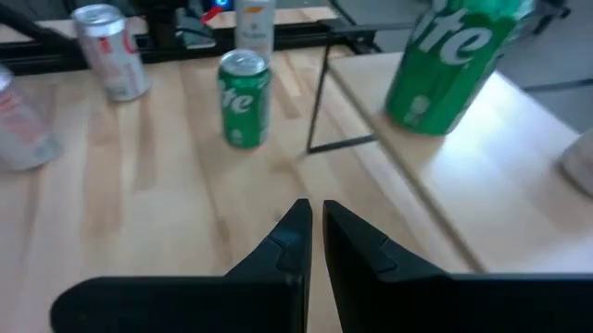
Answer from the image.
Tell me whether the jaws would still fall short of the green Sprite can @ column 244, row 70 once pushed 150 millimetres along their axis.
Yes.
Are my fingertips within 100 millimetres of the light wood board @ column 486, row 177?
No.
What planar move lines the claw up with the green Sprite can @ column 244, row 70, no forward motion? Give it in millimeters.
71 millimetres left; 36 millimetres up.
